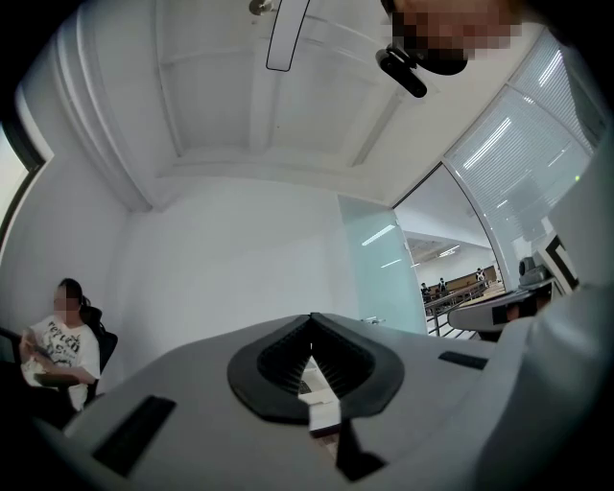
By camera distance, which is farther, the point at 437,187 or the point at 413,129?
the point at 437,187

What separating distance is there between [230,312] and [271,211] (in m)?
0.941

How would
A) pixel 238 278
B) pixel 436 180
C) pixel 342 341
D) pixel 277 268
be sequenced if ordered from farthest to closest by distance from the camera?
pixel 436 180
pixel 277 268
pixel 238 278
pixel 342 341

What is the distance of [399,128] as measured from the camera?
1584 millimetres

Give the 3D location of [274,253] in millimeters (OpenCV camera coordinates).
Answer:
(-280, 75, 1193)

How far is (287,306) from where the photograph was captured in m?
1.045

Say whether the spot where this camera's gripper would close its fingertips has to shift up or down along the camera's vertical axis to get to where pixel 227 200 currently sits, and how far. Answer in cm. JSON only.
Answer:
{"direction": "up", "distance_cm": 48.1}

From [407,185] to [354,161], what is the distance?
113.3 centimetres

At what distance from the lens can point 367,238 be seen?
1.459 metres

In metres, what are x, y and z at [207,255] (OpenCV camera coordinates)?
(-0.809, 0.088, 1.028)

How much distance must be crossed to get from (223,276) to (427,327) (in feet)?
6.946

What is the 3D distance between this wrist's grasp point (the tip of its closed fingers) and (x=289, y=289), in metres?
1.049

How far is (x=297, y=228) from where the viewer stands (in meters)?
1.353

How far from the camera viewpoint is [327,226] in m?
1.455

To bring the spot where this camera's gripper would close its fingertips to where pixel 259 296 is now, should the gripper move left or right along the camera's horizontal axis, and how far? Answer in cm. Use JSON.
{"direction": "left", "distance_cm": 37.3}

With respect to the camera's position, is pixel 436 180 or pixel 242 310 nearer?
pixel 242 310

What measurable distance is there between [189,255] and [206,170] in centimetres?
123.0

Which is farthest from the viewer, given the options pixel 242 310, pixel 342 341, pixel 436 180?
pixel 436 180

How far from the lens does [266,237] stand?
1.233 meters

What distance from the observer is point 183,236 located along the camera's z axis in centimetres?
102.4

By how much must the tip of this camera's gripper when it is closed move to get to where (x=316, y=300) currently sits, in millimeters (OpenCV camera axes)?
(54, 398, 1011)

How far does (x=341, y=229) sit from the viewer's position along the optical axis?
1.485 metres

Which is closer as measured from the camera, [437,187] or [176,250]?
[176,250]

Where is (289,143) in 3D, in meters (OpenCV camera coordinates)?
(-0.296, -1.576, 1.971)

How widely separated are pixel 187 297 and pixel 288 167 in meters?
1.944

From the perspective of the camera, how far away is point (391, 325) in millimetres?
1141

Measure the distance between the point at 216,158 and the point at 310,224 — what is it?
1.643m
